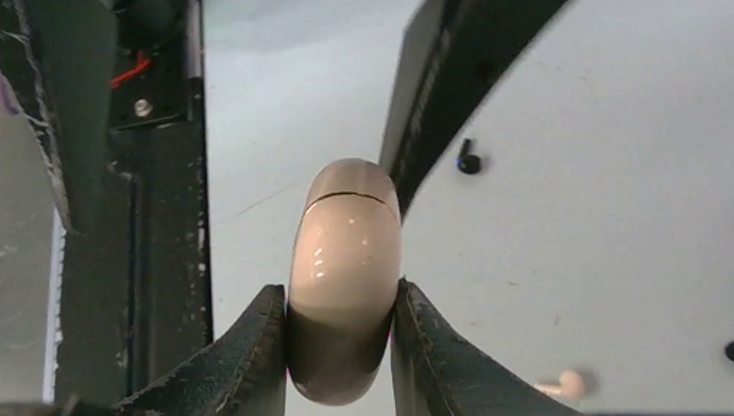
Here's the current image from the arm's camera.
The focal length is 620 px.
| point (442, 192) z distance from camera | 47.1 centimetres |
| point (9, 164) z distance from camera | 53.4 centimetres |
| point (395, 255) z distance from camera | 12.8 centimetres |
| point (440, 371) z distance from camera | 9.1 centimetres |
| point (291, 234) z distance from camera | 47.5 centimetres |
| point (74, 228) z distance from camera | 18.0 centimetres |
